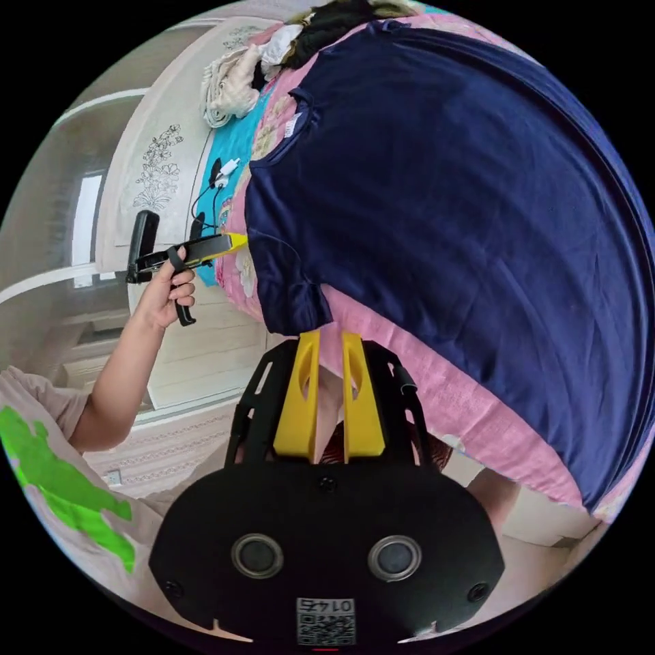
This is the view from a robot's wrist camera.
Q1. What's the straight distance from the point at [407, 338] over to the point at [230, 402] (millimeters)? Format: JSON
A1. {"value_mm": 1587}

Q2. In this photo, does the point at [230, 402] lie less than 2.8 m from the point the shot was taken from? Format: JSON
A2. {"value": true}

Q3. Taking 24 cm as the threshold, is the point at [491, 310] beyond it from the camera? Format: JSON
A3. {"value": false}

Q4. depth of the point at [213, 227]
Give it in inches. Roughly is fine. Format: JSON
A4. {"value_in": 20}

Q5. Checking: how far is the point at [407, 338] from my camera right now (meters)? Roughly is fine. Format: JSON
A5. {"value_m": 0.16}

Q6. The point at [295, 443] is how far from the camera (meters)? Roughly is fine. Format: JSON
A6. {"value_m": 0.06}

